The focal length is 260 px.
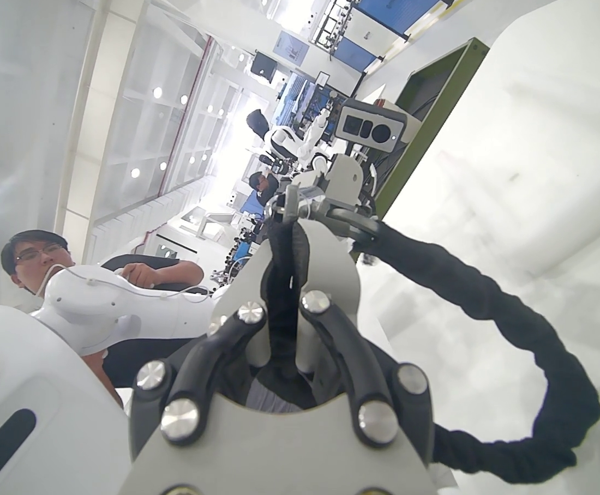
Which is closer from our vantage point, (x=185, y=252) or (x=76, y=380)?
(x=76, y=380)

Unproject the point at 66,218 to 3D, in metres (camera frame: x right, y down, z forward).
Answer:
(-3.827, -0.464, 3.893)

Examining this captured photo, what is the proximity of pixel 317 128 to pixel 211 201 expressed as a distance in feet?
15.757

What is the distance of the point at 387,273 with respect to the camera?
0.515 m

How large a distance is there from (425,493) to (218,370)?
0.171ft

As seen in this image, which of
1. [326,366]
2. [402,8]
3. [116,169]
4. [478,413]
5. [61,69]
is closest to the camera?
[326,366]

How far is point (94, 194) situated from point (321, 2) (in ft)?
19.535

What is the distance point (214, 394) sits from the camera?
0.064 meters

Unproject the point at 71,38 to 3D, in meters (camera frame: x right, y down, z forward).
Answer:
(-2.809, -2.591, 2.773)

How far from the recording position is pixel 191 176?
20.755 feet

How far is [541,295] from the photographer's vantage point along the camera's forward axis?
0.844ft

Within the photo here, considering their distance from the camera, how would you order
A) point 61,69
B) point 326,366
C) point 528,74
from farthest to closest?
point 61,69
point 528,74
point 326,366

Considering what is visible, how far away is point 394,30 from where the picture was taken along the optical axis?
3.980 metres

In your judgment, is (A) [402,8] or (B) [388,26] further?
(B) [388,26]

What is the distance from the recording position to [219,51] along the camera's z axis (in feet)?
18.411

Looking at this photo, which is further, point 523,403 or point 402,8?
point 402,8

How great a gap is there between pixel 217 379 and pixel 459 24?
391.6cm

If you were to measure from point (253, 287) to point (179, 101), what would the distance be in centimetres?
674.5

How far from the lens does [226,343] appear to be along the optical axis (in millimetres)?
75

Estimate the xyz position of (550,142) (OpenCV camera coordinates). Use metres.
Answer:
(0.290, -0.121, 0.301)

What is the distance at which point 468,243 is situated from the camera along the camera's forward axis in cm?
36.6

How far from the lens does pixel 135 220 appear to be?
5.337m

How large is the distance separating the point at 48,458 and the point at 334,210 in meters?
0.323
